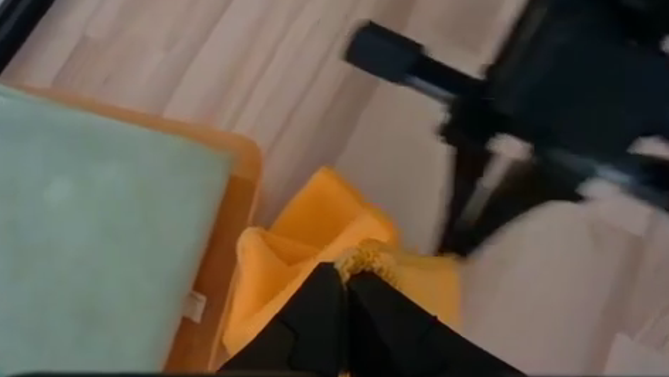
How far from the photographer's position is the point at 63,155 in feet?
0.89

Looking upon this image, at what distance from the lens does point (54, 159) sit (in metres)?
0.27

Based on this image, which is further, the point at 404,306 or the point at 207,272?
the point at 207,272

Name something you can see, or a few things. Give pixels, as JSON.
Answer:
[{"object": "orange tray", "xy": [240, 155]}, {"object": "orange towel", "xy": [367, 257]}]

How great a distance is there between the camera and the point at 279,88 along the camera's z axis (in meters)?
0.35

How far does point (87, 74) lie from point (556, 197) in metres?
0.32

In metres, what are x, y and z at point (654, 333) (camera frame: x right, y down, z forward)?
(0.240, 0.110, 0.353)

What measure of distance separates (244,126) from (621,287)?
31.0cm

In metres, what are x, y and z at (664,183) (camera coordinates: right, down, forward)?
(0.130, -0.002, 0.189)

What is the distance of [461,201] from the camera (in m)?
0.22

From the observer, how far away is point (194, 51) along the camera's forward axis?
1.135ft

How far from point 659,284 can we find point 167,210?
1.207 feet

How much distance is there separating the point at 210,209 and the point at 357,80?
0.517 feet

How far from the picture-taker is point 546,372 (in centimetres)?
33.3

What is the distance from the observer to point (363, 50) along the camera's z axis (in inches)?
7.77

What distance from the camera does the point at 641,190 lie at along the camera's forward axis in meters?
0.19

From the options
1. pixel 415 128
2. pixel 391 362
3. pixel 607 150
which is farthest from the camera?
pixel 415 128

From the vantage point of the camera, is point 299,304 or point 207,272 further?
point 207,272
